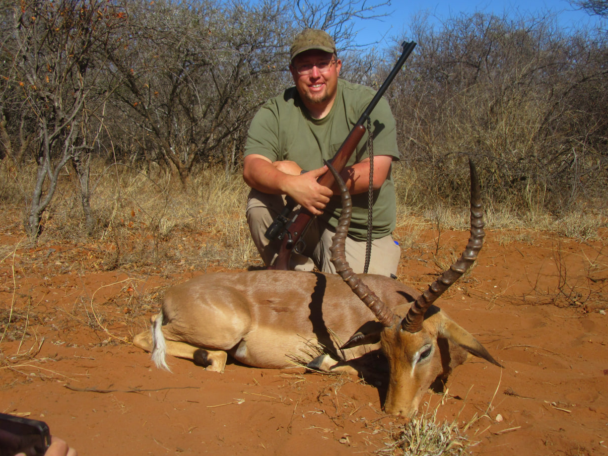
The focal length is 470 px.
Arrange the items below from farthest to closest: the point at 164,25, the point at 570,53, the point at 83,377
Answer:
1. the point at 570,53
2. the point at 164,25
3. the point at 83,377

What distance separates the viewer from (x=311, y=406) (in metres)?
2.87

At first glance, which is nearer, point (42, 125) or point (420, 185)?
point (42, 125)

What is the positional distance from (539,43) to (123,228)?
43.0 feet

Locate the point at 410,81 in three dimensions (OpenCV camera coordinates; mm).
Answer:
(3080, -4248, 13770)

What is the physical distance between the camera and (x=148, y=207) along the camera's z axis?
757 cm

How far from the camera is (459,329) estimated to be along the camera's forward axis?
117 inches

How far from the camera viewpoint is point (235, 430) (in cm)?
256

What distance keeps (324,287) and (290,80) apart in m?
8.23

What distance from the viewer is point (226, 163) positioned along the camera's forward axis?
10.1 m

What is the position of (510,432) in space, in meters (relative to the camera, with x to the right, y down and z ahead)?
(1.13, 1.12, 2.58)

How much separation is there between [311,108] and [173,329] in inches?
93.3

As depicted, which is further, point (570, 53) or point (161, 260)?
point (570, 53)

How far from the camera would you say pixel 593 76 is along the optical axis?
8.74m

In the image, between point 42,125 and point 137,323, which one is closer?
point 137,323

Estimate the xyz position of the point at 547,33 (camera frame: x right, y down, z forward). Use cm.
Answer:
(833, -665, 1630)

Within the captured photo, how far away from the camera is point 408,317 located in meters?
2.78

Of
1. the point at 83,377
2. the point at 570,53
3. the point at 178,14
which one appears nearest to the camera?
the point at 83,377

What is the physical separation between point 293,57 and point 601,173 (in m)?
6.19

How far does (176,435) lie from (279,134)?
9.64 feet

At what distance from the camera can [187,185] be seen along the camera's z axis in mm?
9587

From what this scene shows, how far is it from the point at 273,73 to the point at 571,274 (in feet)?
23.1

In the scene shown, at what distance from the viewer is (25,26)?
6038mm
